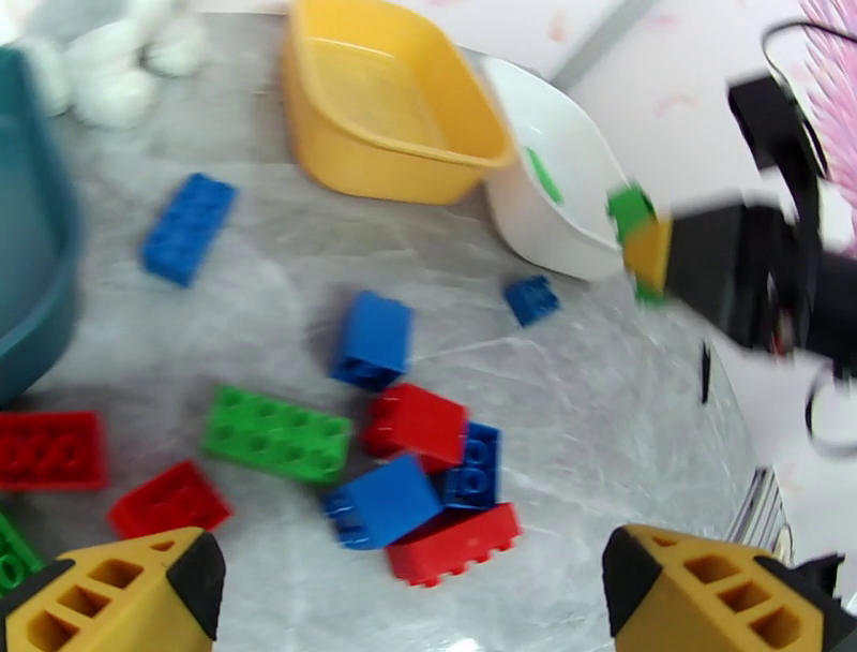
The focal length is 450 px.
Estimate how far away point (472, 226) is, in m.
0.350
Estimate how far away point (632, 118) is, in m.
0.588
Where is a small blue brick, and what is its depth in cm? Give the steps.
Pixel: (370, 360)
Edge pixels: (363, 389), (389, 299)
Size in pixels = √((389 − 363)² + (389 − 299)²) = 94 px
Actual size ≈ 4.9 cm
Depth = focal length × actual size ÷ size in pixels = 450 × 4.9 ÷ 94 = 23.5 cm
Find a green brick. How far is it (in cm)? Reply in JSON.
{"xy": [262, 433], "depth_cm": 18.6}
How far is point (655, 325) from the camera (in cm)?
43.9
